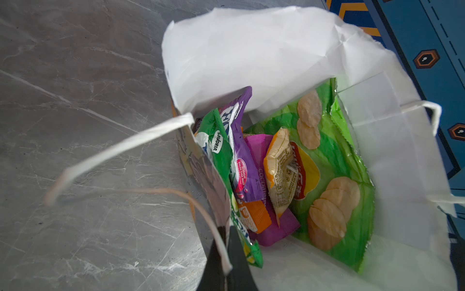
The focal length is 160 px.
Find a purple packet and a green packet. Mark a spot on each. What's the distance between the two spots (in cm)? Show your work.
Purple packet: at (247, 188), depth ≈ 17.2 cm
Green packet: at (331, 206), depth ≈ 18.1 cm
Difference across the image ≈ 9.7 cm
Depth difference = 18.1 − 17.2 = 0.9 cm
Distance = √(difference across the image² + depth difference²) = √(9.7² + 0.9²) = 9.7 cm
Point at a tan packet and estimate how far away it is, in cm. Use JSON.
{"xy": [281, 169], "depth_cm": 20.5}
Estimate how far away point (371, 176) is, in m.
0.159
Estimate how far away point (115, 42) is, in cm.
33.2
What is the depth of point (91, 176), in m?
0.283
